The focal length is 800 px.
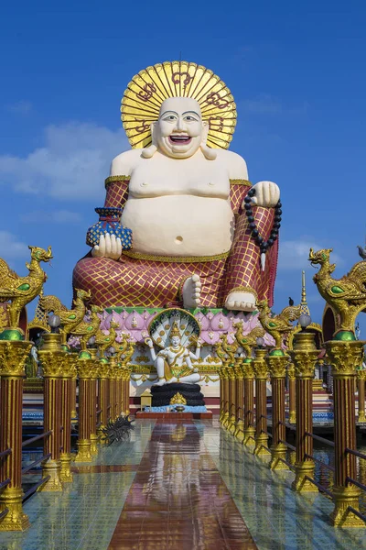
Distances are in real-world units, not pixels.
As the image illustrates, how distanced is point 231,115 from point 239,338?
14.4m

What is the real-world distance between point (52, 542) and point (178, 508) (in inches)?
74.5

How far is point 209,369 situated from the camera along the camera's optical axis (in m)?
25.1

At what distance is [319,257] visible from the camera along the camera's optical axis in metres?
8.07

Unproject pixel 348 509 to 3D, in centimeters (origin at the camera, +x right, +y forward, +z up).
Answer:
(152, 739, -216)

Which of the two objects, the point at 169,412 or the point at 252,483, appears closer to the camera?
the point at 252,483

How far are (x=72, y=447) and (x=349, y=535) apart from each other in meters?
10.7

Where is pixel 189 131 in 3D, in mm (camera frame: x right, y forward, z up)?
(233, 27203, 4859)

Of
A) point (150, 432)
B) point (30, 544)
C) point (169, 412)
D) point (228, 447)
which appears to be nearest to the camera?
point (30, 544)

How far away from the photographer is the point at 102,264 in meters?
25.5

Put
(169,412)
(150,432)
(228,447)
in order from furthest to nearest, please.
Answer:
(169,412) → (150,432) → (228,447)

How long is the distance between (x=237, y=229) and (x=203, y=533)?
65.0 feet

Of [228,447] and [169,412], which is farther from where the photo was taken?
[169,412]

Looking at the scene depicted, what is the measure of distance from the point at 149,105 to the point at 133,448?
17695 mm

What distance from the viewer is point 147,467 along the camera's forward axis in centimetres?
1170

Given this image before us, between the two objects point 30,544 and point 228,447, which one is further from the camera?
point 228,447

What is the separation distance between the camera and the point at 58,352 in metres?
9.62

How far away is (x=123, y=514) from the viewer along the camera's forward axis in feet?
26.3

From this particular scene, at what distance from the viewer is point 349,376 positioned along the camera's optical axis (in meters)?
7.62

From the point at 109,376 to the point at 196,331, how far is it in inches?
333

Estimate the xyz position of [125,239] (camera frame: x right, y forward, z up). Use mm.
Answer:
(-1868, 26188, 1151)

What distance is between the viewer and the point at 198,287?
79.4 ft

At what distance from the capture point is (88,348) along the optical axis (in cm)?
1391
